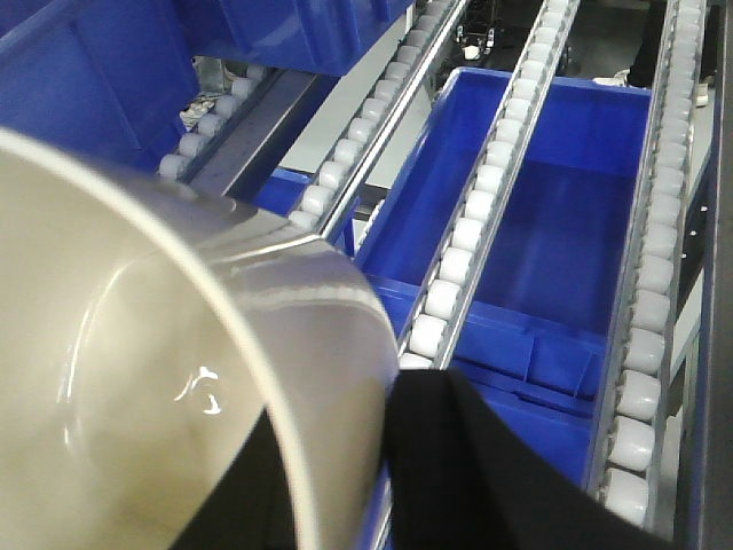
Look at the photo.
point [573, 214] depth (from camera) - 93.8 centimeters
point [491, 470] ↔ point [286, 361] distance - 3.1 centimeters
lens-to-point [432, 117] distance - 97.3 centimeters
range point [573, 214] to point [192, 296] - 87.2 centimeters
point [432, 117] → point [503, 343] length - 43.2 centimeters
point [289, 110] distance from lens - 59.4 centimeters
